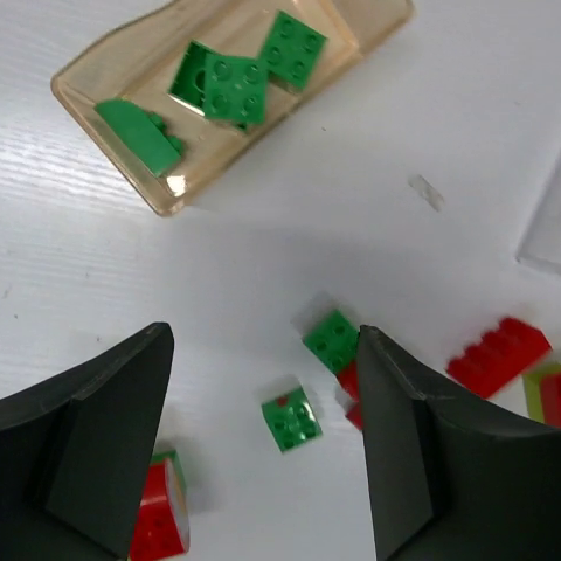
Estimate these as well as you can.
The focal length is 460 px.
> To spot the green lego at <140, 129> near the end of an edge-to-edge sweep of the photo, should the sweep begin at the left or right edge? Answer in JSON.
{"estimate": "right"}
> From the point of view of a person staring straight into this camera, is the green lego at <140, 129> toward their left or right? Answer in JSON.
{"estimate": "right"}
